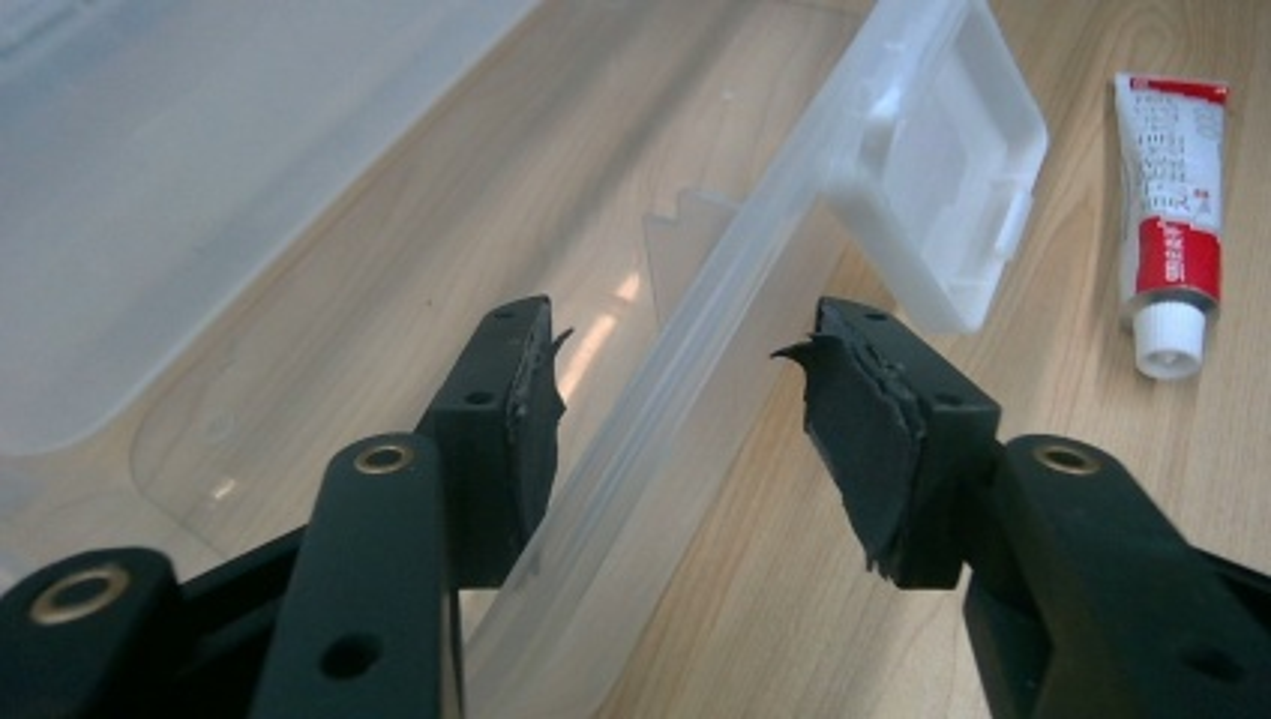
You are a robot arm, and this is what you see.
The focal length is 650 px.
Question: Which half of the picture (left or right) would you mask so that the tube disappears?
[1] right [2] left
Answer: [1]

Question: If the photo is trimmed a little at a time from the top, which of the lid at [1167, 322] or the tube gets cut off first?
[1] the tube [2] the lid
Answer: [1]

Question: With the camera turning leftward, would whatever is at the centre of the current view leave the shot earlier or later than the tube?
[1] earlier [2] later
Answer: [2]

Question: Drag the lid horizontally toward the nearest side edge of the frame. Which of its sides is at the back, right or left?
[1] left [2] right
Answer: [1]

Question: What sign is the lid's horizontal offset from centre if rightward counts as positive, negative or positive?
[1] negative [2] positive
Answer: [2]

